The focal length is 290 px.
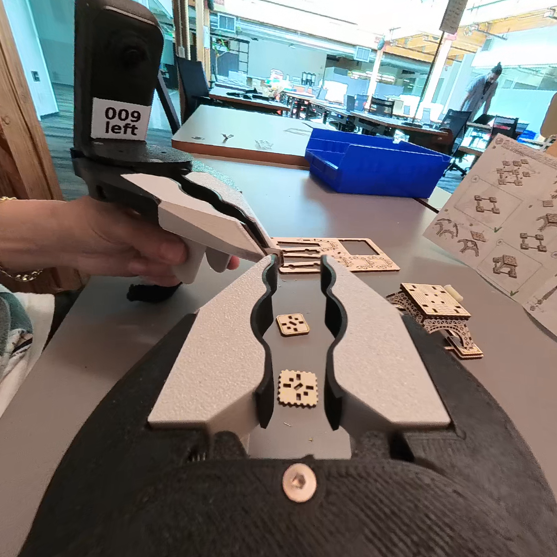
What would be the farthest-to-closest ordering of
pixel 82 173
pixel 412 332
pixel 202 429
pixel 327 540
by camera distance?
1. pixel 82 173
2. pixel 412 332
3. pixel 202 429
4. pixel 327 540

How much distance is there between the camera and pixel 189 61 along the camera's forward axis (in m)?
3.098

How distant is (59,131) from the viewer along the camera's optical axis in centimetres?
360.6

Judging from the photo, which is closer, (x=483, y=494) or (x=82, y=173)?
(x=483, y=494)

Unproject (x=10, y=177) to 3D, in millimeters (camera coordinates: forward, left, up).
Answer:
(706, 602, 229)

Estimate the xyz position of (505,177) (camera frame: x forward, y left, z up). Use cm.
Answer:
(36.9, -31.1, 13.7)

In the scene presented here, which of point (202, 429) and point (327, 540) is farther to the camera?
point (202, 429)

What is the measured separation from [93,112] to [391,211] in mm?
518

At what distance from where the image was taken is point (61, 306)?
331 mm

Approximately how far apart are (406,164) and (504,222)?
1.005ft

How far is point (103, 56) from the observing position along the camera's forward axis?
0.597 feet

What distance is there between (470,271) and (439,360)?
0.399m

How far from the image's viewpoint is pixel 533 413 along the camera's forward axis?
205 mm

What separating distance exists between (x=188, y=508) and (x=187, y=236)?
13.6 cm

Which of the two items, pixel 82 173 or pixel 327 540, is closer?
pixel 327 540

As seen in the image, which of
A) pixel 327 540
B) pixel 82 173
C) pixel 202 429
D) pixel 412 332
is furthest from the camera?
pixel 82 173

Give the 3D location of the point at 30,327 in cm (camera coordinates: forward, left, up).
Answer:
(26.6, 21.3, -4.3)

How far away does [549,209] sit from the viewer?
0.329 metres

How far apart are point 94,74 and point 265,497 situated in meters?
0.238

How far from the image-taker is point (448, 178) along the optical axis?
4150 mm

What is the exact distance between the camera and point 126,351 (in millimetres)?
218

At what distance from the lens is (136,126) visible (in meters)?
0.226

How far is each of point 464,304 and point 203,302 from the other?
0.962 ft
